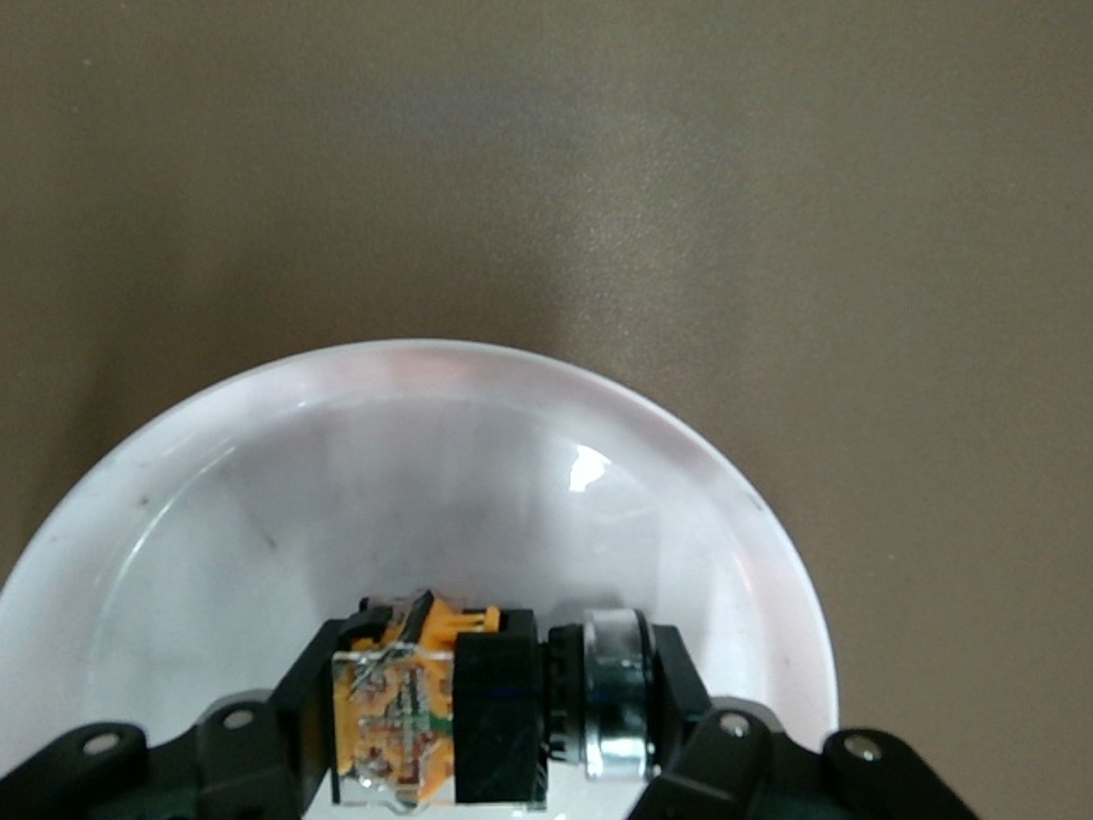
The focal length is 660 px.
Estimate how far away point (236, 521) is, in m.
0.14
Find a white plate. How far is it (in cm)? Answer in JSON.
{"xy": [484, 474], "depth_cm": 14.9}
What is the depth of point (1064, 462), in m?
0.17
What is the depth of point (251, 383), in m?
0.14
